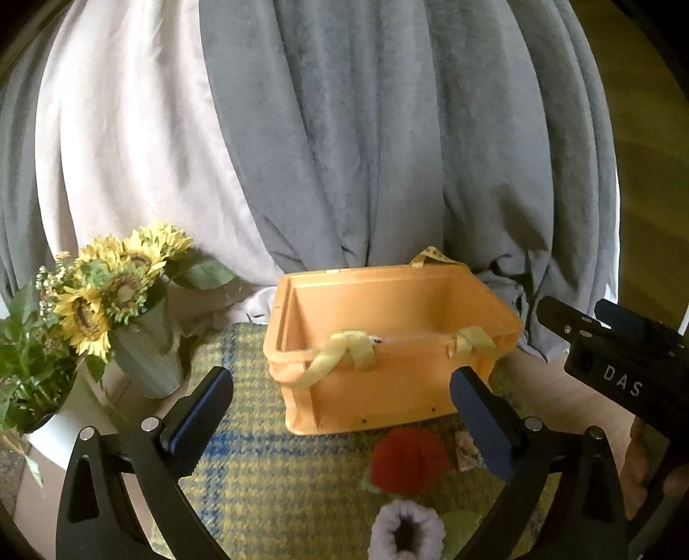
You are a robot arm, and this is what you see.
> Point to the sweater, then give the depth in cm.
not in frame
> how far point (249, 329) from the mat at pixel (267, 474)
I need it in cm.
27.4
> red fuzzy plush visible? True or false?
true
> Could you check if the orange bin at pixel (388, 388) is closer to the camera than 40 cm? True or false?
true
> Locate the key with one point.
not in frame
